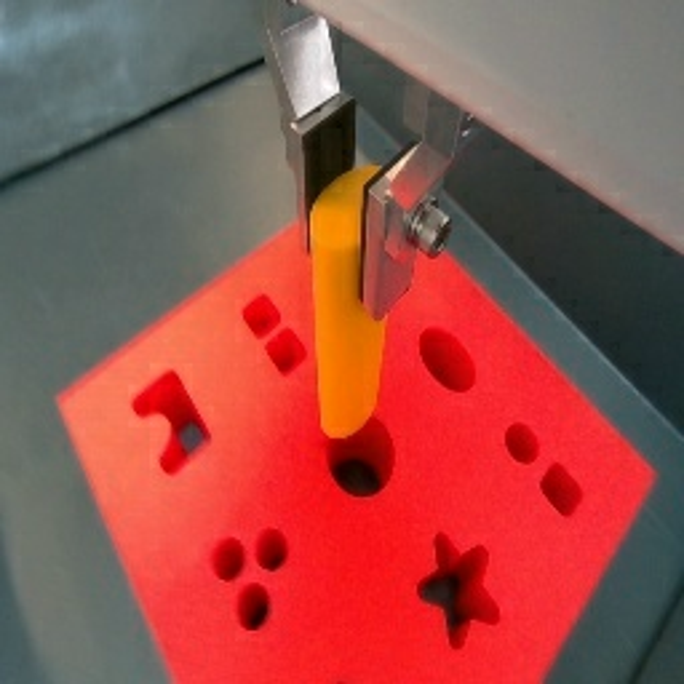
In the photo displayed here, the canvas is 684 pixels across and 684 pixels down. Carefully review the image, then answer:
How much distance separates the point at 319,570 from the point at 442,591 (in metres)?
0.078

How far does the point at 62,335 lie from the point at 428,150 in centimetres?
29.8

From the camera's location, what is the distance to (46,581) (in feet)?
0.766

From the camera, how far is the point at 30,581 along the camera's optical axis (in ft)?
0.765

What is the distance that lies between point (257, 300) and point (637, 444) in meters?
0.266

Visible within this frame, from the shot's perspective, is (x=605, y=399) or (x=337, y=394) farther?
(x=605, y=399)

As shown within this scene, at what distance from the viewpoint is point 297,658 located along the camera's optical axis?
0.179 metres

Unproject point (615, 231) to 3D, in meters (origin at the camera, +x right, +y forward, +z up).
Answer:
(0.187, 0.275, 0.055)

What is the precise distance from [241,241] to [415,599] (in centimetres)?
24.5

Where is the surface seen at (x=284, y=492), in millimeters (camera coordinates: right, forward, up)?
(-25, 209, -57)

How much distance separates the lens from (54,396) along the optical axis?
11.05 inches

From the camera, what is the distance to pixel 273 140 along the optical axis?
401 mm

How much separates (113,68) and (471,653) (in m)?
0.452

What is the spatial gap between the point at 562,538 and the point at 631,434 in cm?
12.6

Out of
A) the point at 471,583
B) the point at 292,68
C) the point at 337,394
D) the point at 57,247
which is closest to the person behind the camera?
the point at 292,68

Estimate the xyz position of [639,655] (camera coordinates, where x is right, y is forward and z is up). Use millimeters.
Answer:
(169, 229, -130)

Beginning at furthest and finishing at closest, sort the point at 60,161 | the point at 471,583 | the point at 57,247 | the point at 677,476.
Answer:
the point at 60,161 → the point at 57,247 → the point at 677,476 → the point at 471,583

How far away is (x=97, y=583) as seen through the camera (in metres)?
0.234

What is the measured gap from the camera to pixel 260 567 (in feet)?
0.636

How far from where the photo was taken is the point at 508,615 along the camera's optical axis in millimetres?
189

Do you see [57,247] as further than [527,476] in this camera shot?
Yes

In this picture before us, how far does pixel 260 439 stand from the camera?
220mm
